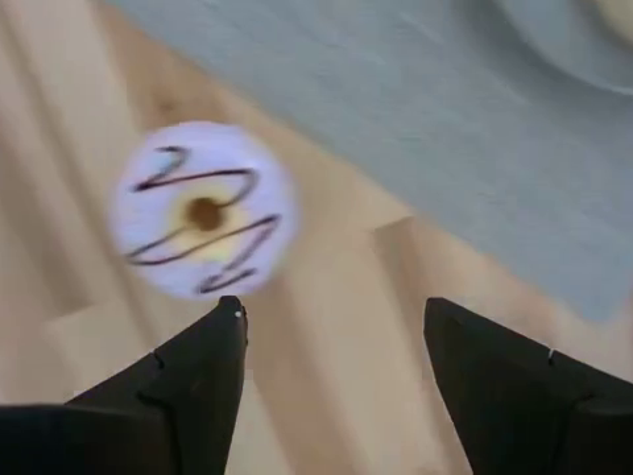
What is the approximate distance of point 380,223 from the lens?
225mm

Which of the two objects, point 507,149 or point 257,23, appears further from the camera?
point 507,149

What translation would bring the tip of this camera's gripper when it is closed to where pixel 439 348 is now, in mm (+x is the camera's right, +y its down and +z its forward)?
(22, 6, -12)

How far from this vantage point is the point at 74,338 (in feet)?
0.724

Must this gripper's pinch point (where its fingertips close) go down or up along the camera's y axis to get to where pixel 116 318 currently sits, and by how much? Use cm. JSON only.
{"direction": "down", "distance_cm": 2.4}

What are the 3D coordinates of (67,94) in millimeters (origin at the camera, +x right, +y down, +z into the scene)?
(-117, -67, 195)

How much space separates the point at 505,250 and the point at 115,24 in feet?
0.740

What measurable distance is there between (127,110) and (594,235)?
0.253m

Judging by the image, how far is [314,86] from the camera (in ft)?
0.678

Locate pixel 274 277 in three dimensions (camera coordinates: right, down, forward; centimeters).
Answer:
(-2.2, 2.1, 22.5)

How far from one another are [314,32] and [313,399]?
0.632 ft

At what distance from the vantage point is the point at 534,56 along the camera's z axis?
21.4 cm

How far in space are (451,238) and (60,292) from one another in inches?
8.15

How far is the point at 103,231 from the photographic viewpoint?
0.691 ft

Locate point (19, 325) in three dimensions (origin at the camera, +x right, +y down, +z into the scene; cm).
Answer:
(-15.6, 4.6, 21.6)

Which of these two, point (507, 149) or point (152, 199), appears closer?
point (152, 199)

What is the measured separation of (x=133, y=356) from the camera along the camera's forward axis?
226 millimetres

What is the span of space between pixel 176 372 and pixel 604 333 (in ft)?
0.886

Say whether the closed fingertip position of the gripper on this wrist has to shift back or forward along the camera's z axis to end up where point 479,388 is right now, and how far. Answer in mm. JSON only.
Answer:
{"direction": "back", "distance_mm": 28}

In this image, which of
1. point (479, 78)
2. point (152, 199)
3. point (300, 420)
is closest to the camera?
point (152, 199)

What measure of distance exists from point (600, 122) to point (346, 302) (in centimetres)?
16.2

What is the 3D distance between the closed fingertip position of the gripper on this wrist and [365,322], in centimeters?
13.2

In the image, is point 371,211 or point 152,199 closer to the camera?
point 152,199

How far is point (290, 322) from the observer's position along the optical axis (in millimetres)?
232

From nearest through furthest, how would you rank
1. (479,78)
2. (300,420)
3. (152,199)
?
(152,199) → (479,78) → (300,420)

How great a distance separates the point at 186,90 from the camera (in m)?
0.201

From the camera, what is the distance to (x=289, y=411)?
24.3 centimetres
